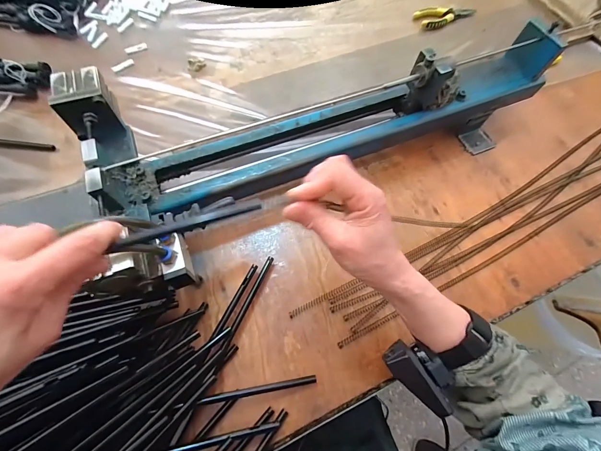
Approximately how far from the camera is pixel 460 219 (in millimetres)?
460

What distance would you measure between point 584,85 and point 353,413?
801 mm

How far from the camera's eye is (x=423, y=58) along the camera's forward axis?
0.383 m

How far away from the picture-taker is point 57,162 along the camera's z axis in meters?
0.473

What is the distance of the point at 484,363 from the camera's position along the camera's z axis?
10.01 inches

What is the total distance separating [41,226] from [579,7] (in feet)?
5.789

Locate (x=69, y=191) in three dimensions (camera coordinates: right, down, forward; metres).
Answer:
(-0.288, -0.042, 0.354)

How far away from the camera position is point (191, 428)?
0.326m

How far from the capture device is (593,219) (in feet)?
1.525

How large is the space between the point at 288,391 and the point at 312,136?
0.407 meters

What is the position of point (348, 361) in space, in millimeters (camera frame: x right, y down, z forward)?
(62, 174, 364)

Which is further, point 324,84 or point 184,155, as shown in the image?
point 324,84

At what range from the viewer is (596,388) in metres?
1.027

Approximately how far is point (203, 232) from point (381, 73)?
50.7 cm

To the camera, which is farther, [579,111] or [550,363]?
[550,363]

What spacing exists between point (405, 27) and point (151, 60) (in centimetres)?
56.2

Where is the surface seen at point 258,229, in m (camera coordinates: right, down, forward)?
(-0.064, 0.006, 0.434)

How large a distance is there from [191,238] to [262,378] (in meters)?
0.218

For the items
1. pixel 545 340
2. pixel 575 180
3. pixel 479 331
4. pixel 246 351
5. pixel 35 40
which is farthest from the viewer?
pixel 545 340

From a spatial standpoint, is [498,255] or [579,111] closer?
[498,255]

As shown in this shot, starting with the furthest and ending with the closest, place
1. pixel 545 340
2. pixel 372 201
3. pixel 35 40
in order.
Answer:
1. pixel 545 340
2. pixel 35 40
3. pixel 372 201

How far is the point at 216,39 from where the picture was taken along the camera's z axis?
0.603m

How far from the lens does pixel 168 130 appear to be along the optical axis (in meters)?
0.504
